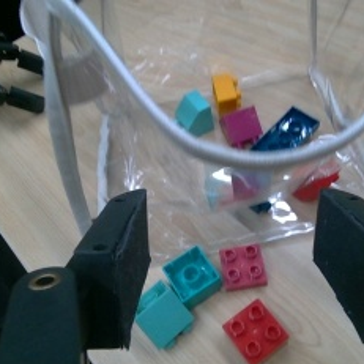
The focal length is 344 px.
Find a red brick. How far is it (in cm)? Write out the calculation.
Location: (256, 331)
Edges: (237, 348), (274, 318)
Span in pixels = √((274 - 237)² + (348 - 318)²) = 48 px
True span ≈ 3.0 cm
Depth = focal length × true span / span in pixels = 344 × 3.0 / 48 = 21.5 cm
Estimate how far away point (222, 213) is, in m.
0.296
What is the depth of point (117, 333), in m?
0.073
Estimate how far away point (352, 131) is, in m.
0.099
